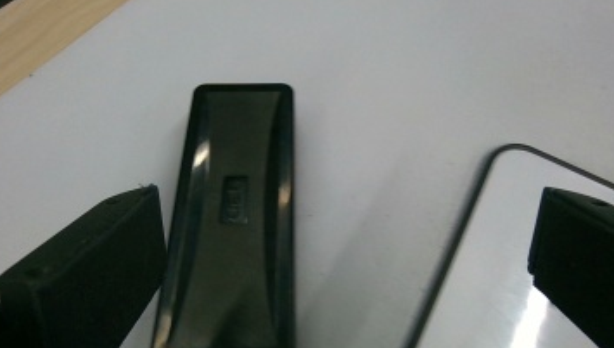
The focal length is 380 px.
Q1. What's the range from the camera to the spot at column 279, row 300? Answer in a sentence.
A1. The depth of the spot at column 279, row 300 is 14.0 cm.

Q2. So how far away from us is the spot at column 450, row 82 in this picture? Answer in a sentence.
A2. The estimated depth of the spot at column 450, row 82 from the camera is 22.7 cm.

Q3. Which is farther from the spot the photo was taken from, the spot at column 495, row 180 or the spot at column 424, row 321? Answer in a sentence.
A3. Between the spot at column 424, row 321 and the spot at column 495, row 180, the one that lies farther from the camera is the spot at column 495, row 180.

Q4. Report the depth value at the spot at column 402, row 276. Answer in a sentence.
A4. Judging by eye, the spot at column 402, row 276 is 17.0 cm from the camera.

Q5. Depth of the spot at column 315, row 0 from the viewer? Answer in a sentence.
A5. In this image, the depth of the spot at column 315, row 0 is roughly 26.1 cm.

Q6. Quick sanity check: the spot at column 173, row 156 more than 8.7 cm out from the camera? True or false?
A6. true

